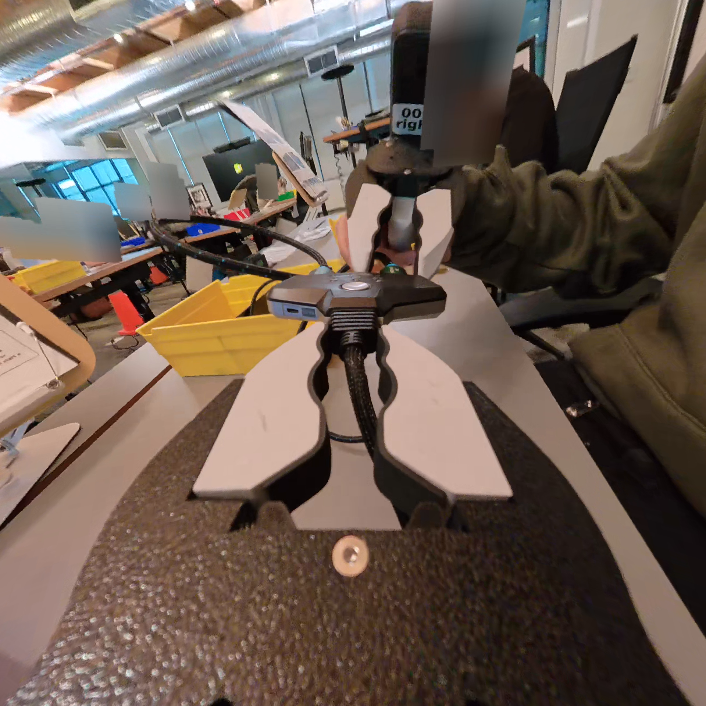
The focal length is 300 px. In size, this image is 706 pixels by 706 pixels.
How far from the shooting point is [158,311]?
3.589 meters

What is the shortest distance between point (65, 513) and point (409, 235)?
1.507ft

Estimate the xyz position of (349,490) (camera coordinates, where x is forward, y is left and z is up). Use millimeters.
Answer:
(260, 3, -121)

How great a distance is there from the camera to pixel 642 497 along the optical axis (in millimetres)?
226

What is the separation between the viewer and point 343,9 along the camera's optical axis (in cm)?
407.2

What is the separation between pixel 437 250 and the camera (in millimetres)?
212

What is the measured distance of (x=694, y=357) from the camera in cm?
21.4

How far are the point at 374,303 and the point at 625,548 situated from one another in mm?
218

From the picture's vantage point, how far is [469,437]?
0.075m

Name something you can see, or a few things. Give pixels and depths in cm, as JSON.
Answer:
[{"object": "black HDMI switch", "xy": [355, 294], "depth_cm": 15.2}, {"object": "yellow bin", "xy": [214, 336], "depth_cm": 42.5}]

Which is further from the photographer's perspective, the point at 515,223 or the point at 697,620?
the point at 515,223

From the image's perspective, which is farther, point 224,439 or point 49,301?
point 49,301

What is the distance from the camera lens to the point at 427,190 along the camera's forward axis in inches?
9.57

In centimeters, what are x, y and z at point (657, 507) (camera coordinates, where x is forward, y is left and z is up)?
(21.7, -22.3, -11.4)

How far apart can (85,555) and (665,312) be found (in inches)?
21.62

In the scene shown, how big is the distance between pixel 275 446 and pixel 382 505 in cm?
20.3

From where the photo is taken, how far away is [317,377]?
0.320 ft

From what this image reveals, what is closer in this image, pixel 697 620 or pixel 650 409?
pixel 697 620
